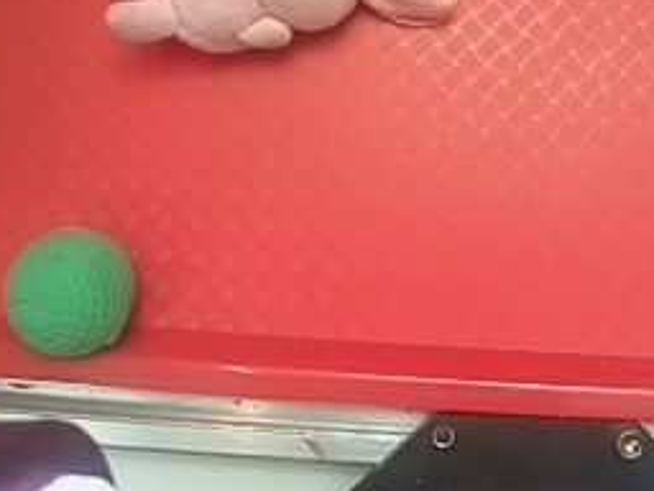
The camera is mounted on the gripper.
[request] Locate a green ball with one point.
[reply] (70,292)
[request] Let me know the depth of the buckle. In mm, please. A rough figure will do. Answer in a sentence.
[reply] The camera can't see the buckle from here.
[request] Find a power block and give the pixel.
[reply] No power block in view, so I can't say.
